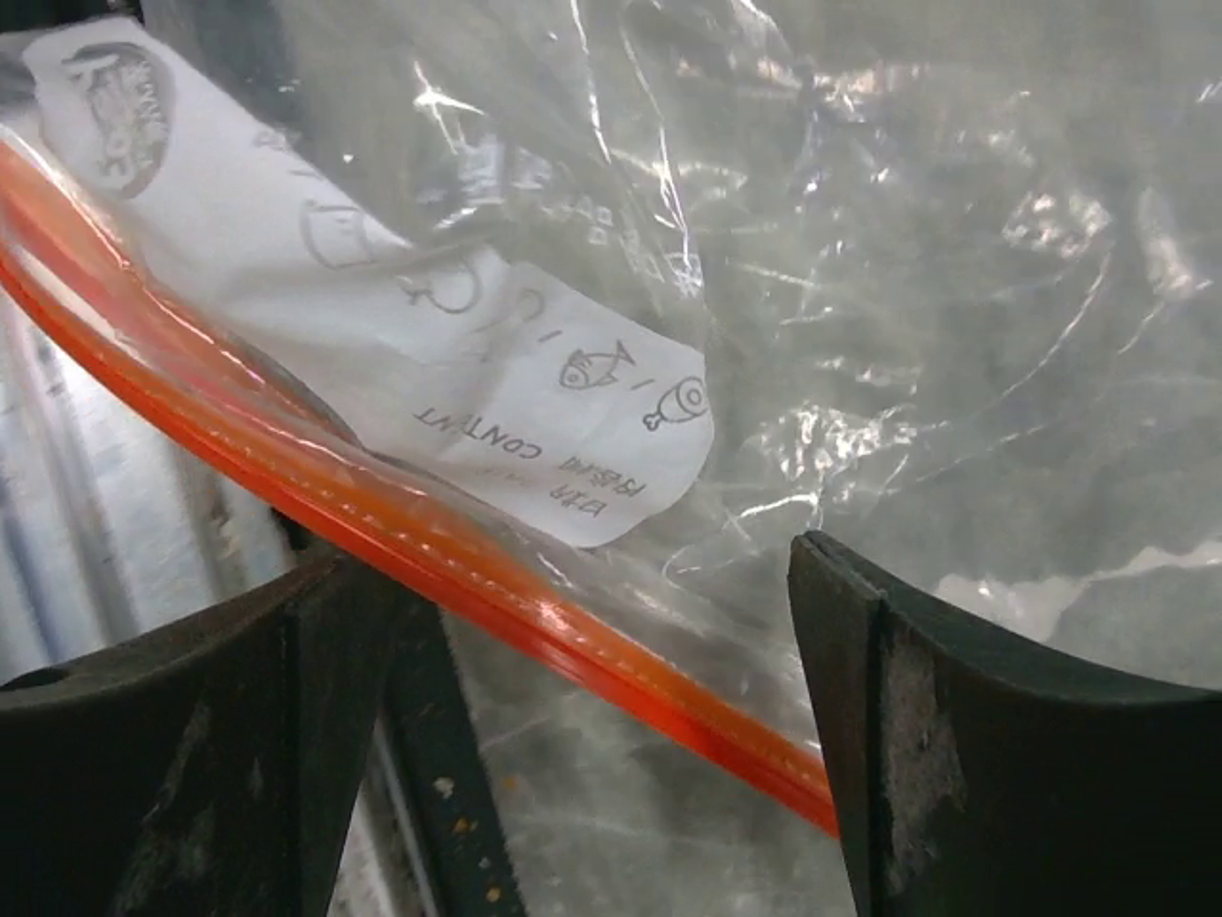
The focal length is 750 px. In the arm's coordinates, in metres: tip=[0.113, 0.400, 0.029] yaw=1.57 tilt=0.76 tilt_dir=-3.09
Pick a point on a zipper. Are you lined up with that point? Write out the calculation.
Zipper: at (478, 564)
Where the gripper would land if lowered vertically: (611, 533)
Gap right in the image: about -0.026 m
Gap up in the image: about -0.005 m
Image right, in the arm's axes = (cos(yaw), sin(yaw)) = (cos(1.57), sin(1.57)) = (0.001, 1.000)
Image up, in the arm's axes = (-sin(yaw), cos(yaw)) = (-1.000, 0.001)
Move = gap right * image right + gap up * image up = -0.026 * (0.001, 1.000) + (-0.005) * (-1.000, 0.001) = (0.005, -0.026) m
Target = tip + move = (0.113, 0.400) + (0.005, -0.026) = (0.118, 0.374) m
Length of the move = sqrt(0.005^2 + (-0.026)^2) = 0.026 m
Lined up (within 0.02 m)? 0.026 >= 0.02, so no
